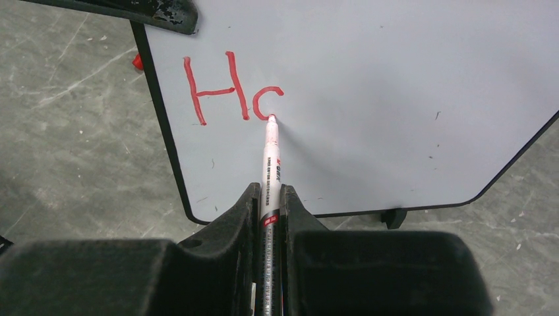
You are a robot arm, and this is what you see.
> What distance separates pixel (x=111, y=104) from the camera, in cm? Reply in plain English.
Seen from the camera, pixel (x=111, y=104) lies at a depth of 29.2 centimetres.
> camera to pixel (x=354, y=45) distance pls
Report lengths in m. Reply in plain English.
Pixel (x=354, y=45) has a depth from the camera of 0.161 metres.
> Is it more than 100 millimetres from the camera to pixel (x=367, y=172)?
yep
